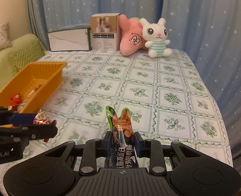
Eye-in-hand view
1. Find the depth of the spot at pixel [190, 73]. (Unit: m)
0.427 m
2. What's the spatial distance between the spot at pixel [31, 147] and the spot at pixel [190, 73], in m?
0.577 m
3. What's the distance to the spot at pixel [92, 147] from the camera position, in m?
0.084 m
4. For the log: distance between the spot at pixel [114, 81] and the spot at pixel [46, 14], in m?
1.305 m
